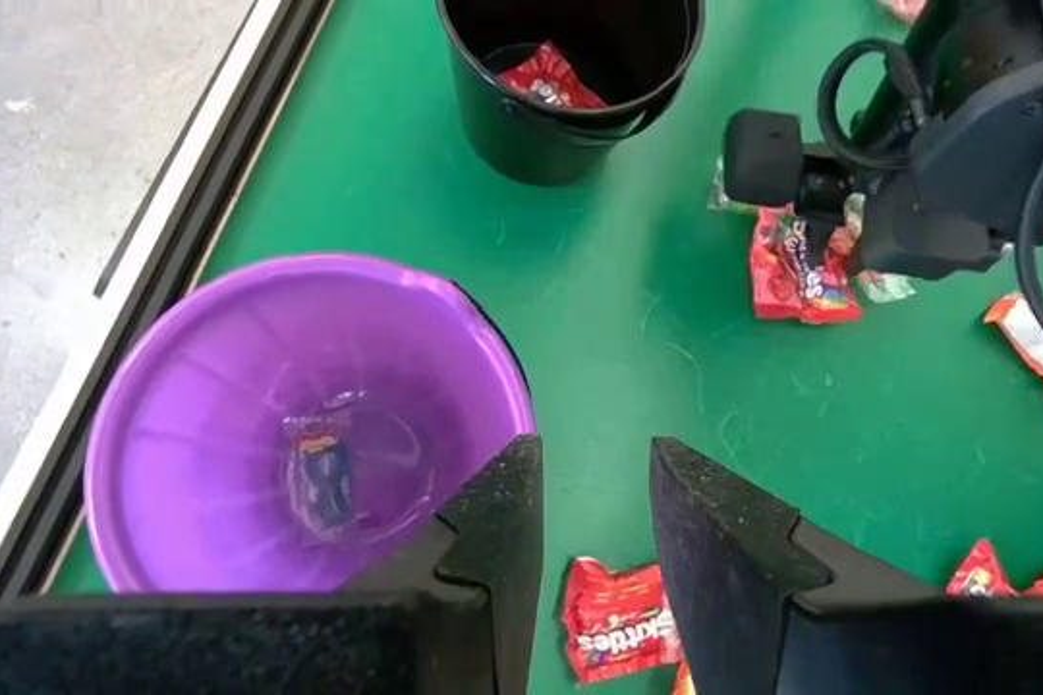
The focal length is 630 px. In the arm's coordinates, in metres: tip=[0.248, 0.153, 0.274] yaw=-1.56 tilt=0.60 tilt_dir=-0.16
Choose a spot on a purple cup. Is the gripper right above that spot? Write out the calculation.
Purple cup: pixel (209, 387)
Going straight down, the gripper lands at: (506, 496)
Error right in the image ≈ -0.140 m
Error up in the image ≈ 0.045 m
Image right, in the arm's axes = (cos(yaw), sin(yaw)) = (cos(-1.56), sin(-1.56)) = (0.011, -1.000)
Image up, in the arm's axes = (-sin(yaw), cos(yaw)) = (1.000, 0.011)
Move = error right × image right + error up × image up = -0.140 × (0.011, -1.000) + 0.045 × (1.000, 0.011) = (0.043, 0.140) m
Goal = tip + move = (0.248, 0.153) + (0.043, 0.140) = (0.291, 0.293) m
Length of the move = √(0.043² + 0.140²) = 0.146 m
Lined up (within 0.02 m)? 0.146 ≥ 0.02, so no
